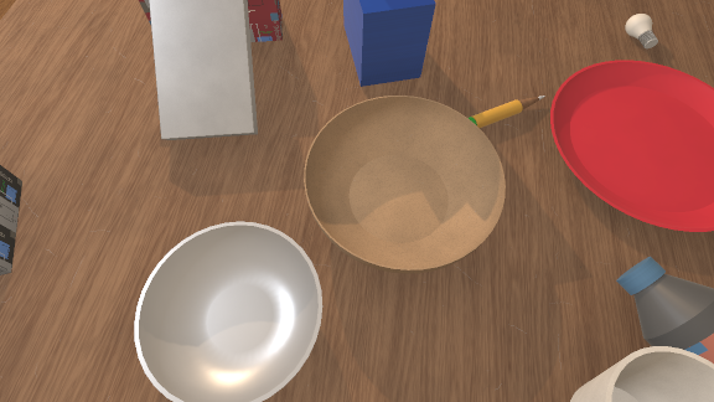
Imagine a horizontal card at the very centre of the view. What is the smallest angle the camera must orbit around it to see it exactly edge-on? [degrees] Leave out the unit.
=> 63
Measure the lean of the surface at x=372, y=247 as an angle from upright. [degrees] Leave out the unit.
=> 61
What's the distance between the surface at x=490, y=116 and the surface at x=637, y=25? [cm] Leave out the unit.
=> 21
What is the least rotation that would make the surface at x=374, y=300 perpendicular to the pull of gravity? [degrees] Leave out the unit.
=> 0
